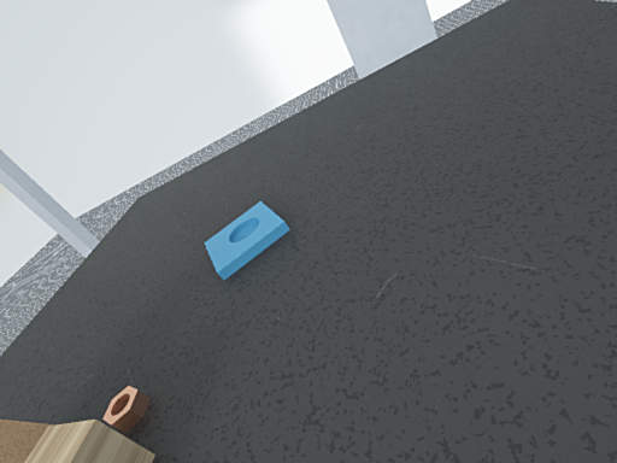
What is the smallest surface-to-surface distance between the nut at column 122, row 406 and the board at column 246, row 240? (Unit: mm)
146
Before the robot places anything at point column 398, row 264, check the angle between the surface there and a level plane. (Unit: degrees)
0
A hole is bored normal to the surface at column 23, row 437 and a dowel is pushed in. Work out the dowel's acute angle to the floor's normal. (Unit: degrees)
70
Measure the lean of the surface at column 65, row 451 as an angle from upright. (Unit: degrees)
90
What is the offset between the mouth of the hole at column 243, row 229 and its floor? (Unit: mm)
9
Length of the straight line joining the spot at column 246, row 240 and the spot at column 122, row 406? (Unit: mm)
218
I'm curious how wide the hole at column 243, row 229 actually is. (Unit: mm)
50
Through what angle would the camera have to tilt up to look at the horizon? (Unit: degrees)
30
